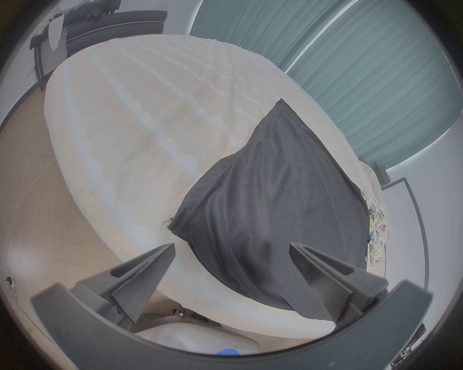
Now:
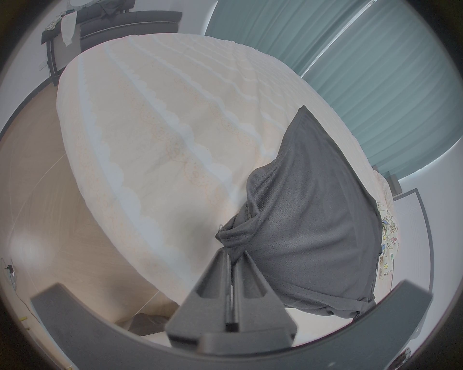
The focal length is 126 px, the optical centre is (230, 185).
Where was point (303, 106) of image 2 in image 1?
[281, 99]
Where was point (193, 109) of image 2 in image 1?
[165, 107]
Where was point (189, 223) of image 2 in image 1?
[157, 206]
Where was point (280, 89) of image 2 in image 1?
[258, 84]
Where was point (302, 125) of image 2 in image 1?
[278, 117]
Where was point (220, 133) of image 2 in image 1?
[188, 127]
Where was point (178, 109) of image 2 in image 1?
[151, 108]
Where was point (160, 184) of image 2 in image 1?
[133, 174]
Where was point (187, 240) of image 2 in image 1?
[154, 221]
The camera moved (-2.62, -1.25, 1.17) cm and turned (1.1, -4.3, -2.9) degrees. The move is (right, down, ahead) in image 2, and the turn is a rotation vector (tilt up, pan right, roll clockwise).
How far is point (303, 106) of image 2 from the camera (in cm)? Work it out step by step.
Same point in image 1: (281, 99)
Lens distortion: too large to triangulate
Depth: about 30.3 cm
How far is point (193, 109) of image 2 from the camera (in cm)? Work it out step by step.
Same point in image 1: (165, 107)
Lens distortion: too large to triangulate
Depth: about 13.8 cm
